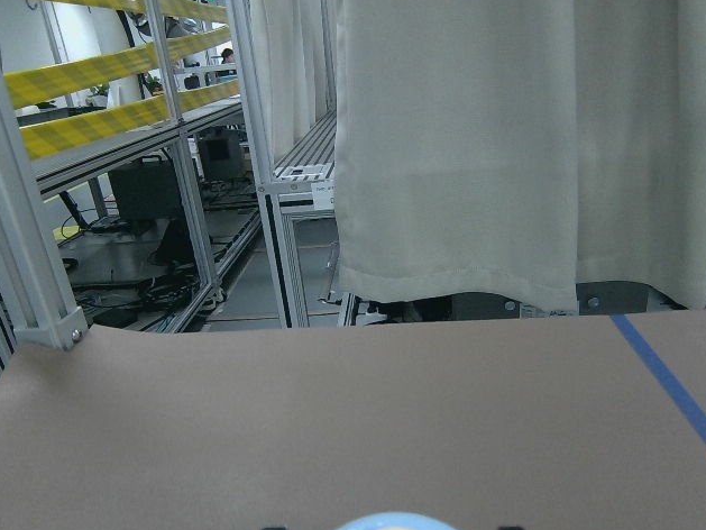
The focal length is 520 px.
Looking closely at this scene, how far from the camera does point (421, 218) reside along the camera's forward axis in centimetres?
90.7

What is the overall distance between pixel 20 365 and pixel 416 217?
2.172 feet

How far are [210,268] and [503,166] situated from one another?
1.621 m

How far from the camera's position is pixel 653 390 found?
279 mm

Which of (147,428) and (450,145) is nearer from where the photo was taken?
(147,428)

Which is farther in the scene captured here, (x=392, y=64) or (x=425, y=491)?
(x=392, y=64)

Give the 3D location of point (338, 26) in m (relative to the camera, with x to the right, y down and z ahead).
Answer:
(-0.023, -0.384, 0.840)

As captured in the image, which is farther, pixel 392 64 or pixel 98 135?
pixel 98 135

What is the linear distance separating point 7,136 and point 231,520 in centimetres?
27.2

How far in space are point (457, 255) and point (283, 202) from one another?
327 mm

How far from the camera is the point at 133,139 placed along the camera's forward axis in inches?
65.79

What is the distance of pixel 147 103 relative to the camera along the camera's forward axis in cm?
181.6

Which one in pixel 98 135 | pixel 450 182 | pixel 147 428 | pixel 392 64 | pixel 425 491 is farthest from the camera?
pixel 98 135

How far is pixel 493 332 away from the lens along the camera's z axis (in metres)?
0.347

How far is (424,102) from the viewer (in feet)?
2.789

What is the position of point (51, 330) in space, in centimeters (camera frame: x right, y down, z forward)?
(-20.9, 4.5, 36.0)

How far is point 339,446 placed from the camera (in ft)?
0.873

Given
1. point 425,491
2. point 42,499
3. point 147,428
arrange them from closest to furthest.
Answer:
point 425,491
point 42,499
point 147,428

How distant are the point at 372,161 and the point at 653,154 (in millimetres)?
458

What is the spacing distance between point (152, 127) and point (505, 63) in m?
1.398

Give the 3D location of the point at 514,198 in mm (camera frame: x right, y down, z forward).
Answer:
(271, -112, 874)

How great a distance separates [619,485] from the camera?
224 mm

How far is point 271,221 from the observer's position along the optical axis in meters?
0.960
